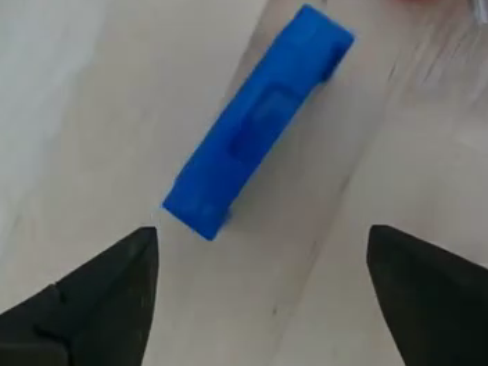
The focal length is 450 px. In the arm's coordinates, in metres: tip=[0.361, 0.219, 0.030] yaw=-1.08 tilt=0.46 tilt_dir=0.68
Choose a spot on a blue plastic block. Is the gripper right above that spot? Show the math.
Blue plastic block: at (309, 47)
Going straight down, the gripper lands at: (262, 234)
Gap right in the image ≈ 0.012 m
Gap up in the image ≈ 0.046 m
Image right, in the arm's axes = (cos(yaw), sin(yaw)) = (cos(-1.08), sin(-1.08)) = (0.471, -0.882)
Image up, in the arm's axes = (-sin(yaw), cos(yaw)) = (0.882, 0.471)
Move = gap right × image right + gap up × image up = 0.012 × (0.471, -0.882) + 0.046 × (0.882, 0.471) = (0.046, 0.011) m
Goal = tip + move = (0.361, 0.219) + (0.046, 0.011) = (0.407, 0.230) m
Distance to move = √(0.046² + 0.011²) = 0.047 m
Lined up (within 0.02 m)? 0.047 ≥ 0.02, so no
